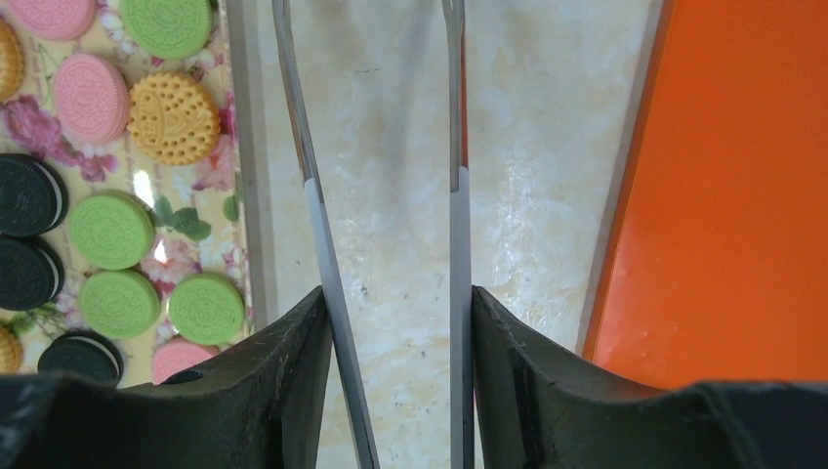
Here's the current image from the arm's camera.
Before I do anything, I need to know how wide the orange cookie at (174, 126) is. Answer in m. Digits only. 0.046
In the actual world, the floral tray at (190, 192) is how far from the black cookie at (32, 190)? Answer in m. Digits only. 0.081
